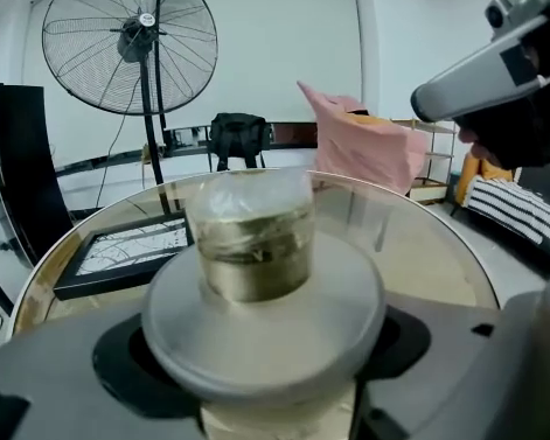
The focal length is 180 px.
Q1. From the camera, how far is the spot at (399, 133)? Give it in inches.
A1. Close to 24.1 inches.

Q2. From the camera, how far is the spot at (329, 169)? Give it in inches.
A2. Close to 39.9 inches.

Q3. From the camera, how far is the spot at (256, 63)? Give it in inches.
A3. Close to 42.6 inches.

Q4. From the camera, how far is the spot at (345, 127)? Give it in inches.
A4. Close to 31.2 inches.

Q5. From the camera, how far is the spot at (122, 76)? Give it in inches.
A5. Close to 16.2 inches.

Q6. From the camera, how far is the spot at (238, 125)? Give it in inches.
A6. Close to 43.6 inches.

